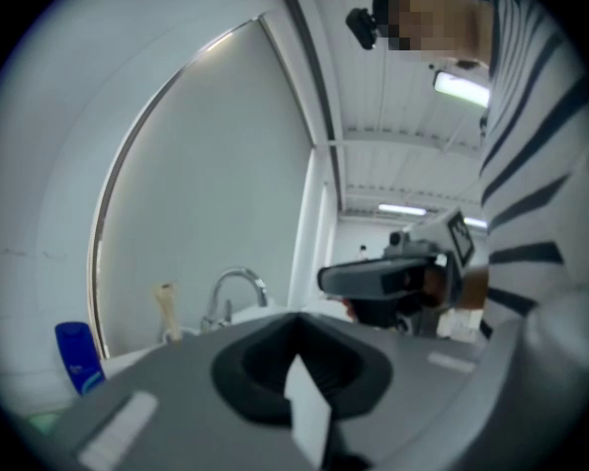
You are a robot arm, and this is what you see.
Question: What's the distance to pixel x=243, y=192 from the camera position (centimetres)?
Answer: The camera is 72.8 centimetres from pixel x=243, y=192.

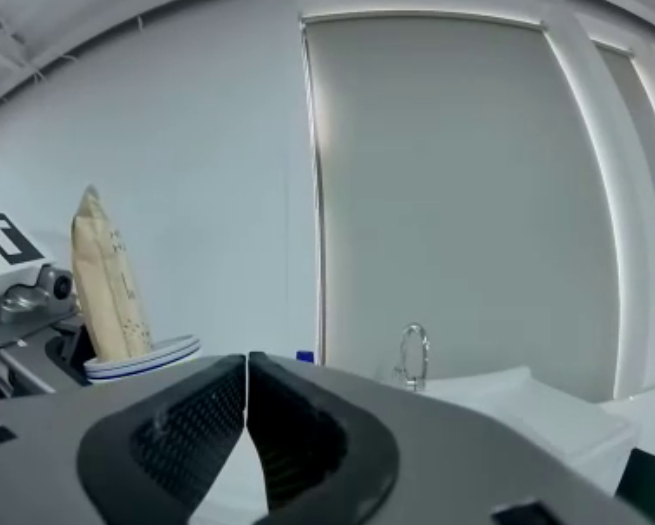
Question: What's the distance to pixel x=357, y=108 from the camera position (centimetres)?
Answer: The camera is 106.8 centimetres from pixel x=357, y=108.

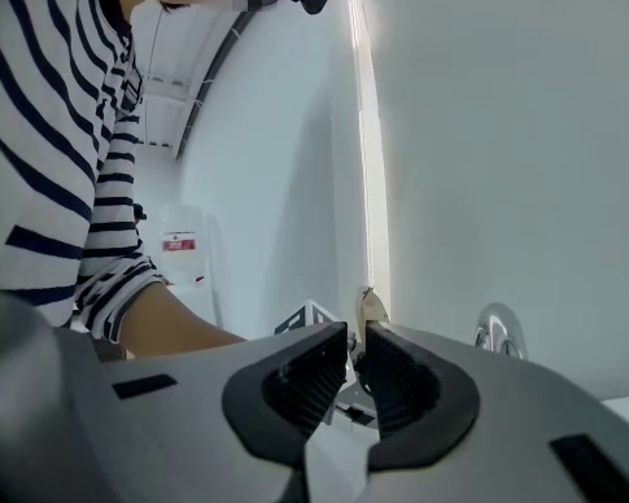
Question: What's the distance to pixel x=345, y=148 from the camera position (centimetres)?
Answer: The camera is 38.8 centimetres from pixel x=345, y=148.

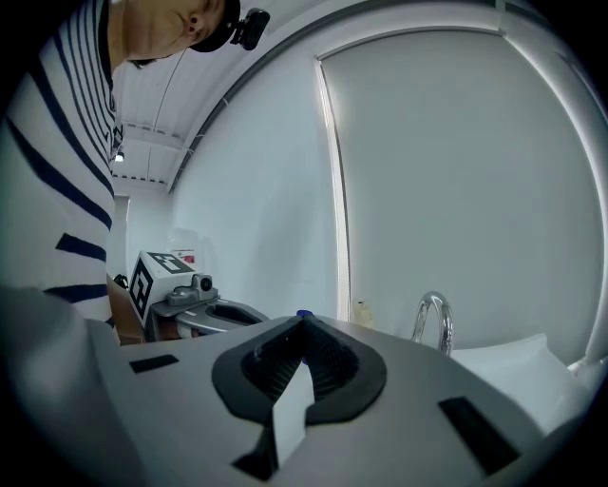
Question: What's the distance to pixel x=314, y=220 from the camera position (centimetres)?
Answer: The camera is 46.3 centimetres from pixel x=314, y=220.

